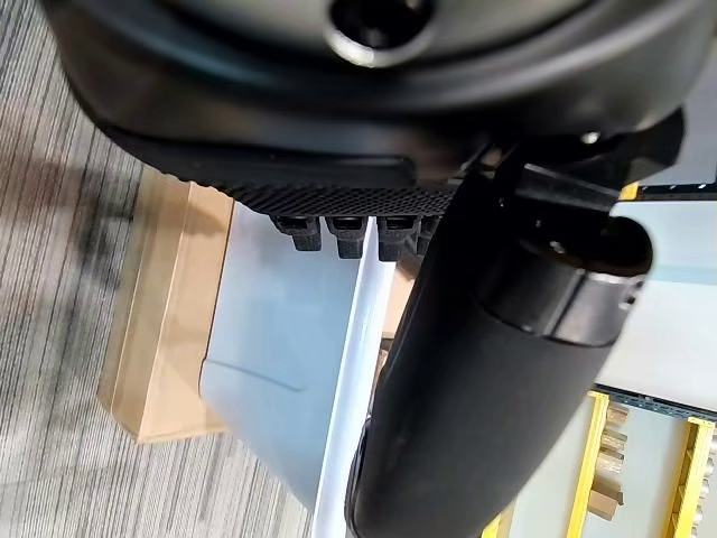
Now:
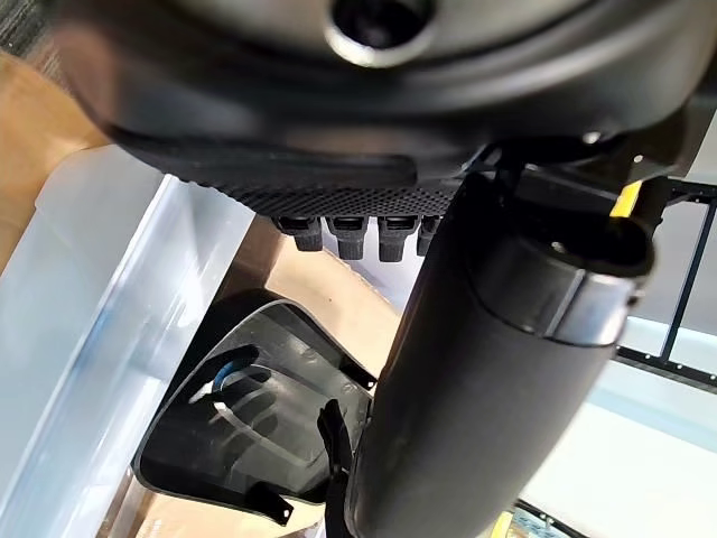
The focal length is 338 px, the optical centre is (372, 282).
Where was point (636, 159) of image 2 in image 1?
on the gripper
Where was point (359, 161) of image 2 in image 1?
on the gripper
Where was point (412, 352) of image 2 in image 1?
on the gripper
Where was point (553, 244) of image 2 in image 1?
on the gripper
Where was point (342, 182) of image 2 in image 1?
on the gripper
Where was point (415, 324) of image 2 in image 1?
on the gripper
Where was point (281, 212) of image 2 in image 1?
on the gripper
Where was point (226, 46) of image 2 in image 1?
on the gripper
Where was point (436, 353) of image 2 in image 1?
on the gripper
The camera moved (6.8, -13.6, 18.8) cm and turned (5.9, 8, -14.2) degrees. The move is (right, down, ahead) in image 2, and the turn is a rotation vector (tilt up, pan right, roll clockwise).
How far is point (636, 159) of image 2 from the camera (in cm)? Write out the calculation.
Match in image 1: it moves with the camera, so can't triangulate
Estimated depth ≈ 5.3 cm
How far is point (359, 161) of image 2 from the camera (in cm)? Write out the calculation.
Match in image 1: it moves with the camera, so can't triangulate
Estimated depth ≈ 5.6 cm
